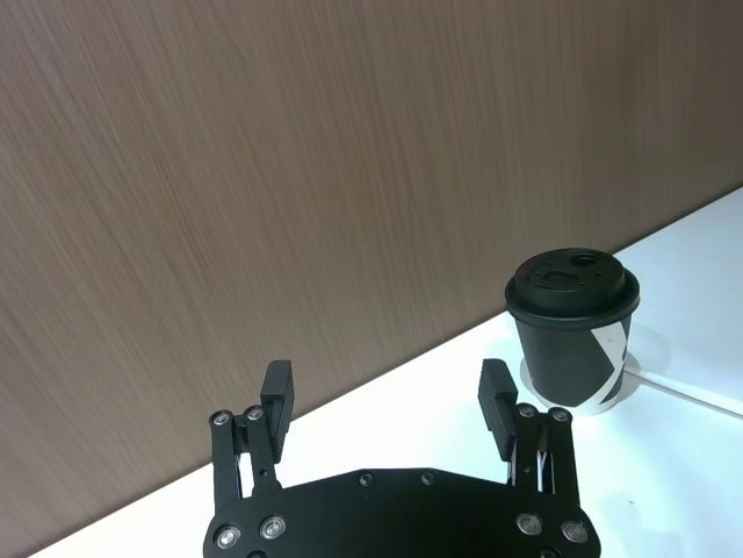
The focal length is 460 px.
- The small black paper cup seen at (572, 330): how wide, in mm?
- Around 72mm, I'd say.
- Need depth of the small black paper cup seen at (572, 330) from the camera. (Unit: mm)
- Around 294mm.
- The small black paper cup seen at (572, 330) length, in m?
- 0.117m.
